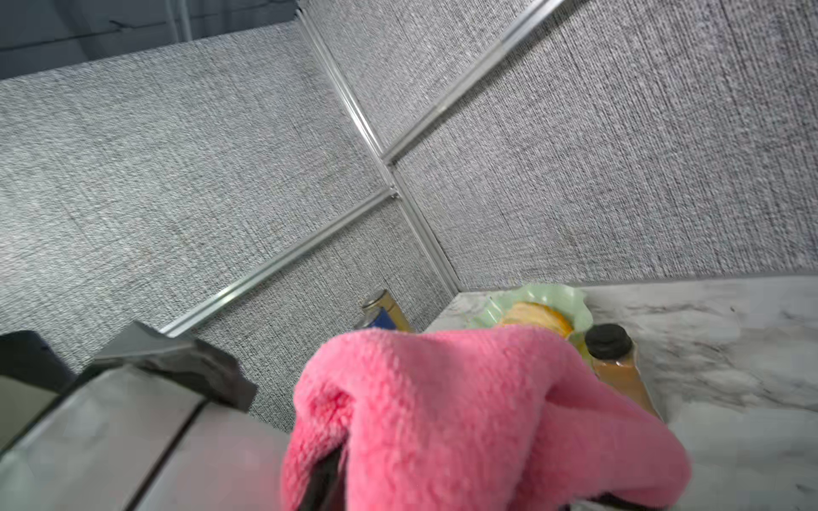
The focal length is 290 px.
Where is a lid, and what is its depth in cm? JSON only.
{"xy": [609, 343], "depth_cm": 31.5}
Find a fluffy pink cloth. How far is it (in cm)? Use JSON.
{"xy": [475, 419], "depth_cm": 6.0}
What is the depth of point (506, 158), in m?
0.636
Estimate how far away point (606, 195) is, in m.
0.522
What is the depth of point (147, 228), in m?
0.600
